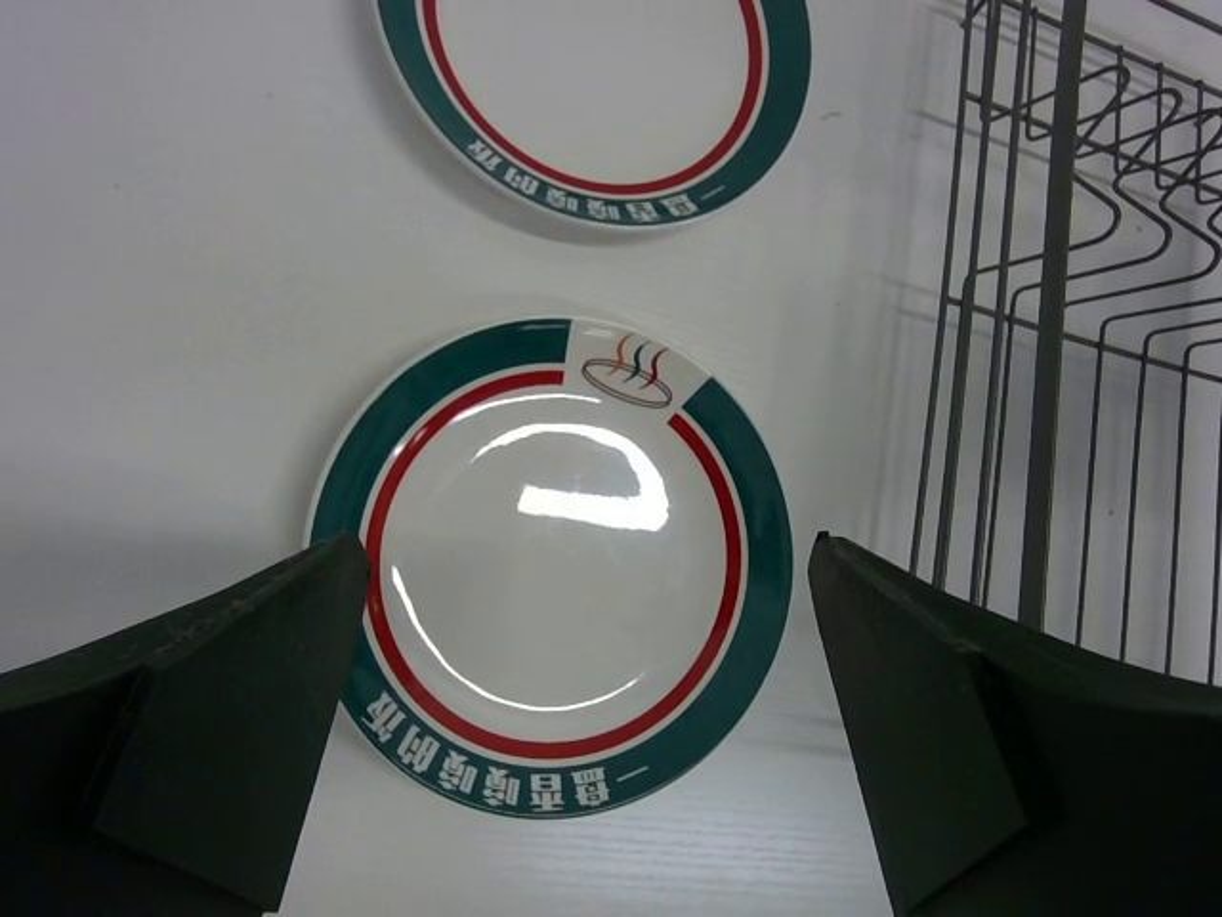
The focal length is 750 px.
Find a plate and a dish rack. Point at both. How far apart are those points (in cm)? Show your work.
Plate: at (558, 491), depth ≈ 31.8 cm
Dish rack: at (1072, 478), depth ≈ 40.2 cm
Offset across the image ≈ 27.2 cm
Depth offset = 40.2 − 31.8 = 8.4 cm
Distance = √(offset across the image² + depth offset²) = √(27.2² + 8.4²) = 28.5 cm
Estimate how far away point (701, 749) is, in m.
0.31
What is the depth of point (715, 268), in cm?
34.9
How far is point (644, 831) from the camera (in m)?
0.32
